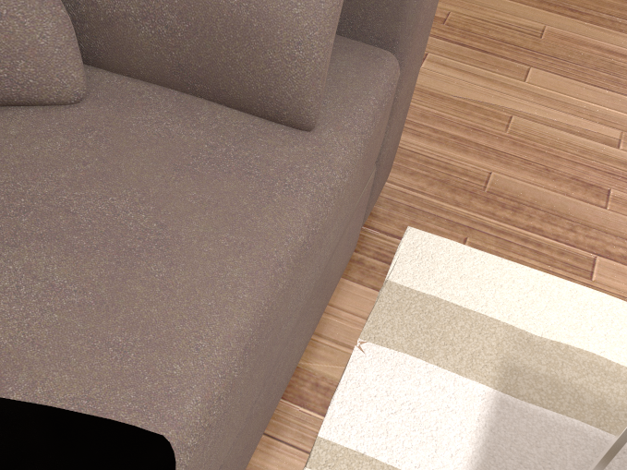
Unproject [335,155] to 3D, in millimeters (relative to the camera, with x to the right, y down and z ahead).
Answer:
(32, -116, 1210)

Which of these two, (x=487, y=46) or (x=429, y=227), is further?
(x=487, y=46)

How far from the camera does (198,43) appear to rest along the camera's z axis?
1.16m

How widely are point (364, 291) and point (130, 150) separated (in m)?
0.78

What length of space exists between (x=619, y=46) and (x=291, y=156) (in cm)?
177

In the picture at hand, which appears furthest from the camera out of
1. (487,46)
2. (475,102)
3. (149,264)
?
(487,46)

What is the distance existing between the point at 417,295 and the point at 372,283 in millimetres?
99

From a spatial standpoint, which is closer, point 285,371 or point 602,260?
point 285,371

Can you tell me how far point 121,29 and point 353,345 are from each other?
80cm

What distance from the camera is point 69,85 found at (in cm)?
113

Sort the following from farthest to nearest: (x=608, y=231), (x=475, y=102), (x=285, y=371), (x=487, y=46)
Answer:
(x=487, y=46) > (x=475, y=102) > (x=608, y=231) > (x=285, y=371)

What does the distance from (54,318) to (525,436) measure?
98 centimetres

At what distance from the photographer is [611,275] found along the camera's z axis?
74.6 inches

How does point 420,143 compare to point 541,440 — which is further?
point 420,143

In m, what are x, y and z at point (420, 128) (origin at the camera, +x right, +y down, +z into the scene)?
(0.28, -0.28, 2.18)

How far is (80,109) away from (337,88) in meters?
0.41

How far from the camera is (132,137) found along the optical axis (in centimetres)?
113

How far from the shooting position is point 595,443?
1.56 metres

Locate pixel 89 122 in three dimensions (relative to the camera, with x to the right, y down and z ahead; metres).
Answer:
(-0.31, -0.16, 1.13)

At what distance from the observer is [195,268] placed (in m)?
1.00

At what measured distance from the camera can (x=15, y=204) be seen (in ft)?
3.32

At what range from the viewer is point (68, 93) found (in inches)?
44.6

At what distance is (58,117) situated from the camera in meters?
1.13
